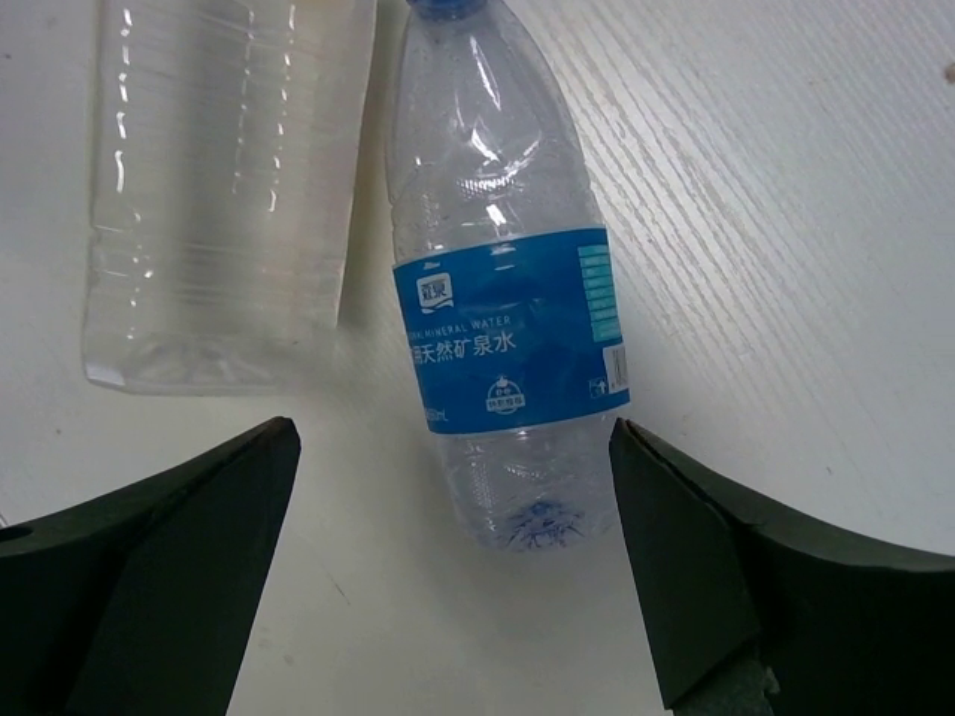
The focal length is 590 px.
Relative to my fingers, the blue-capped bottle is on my right.
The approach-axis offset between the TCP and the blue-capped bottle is 7.1 centimeters.
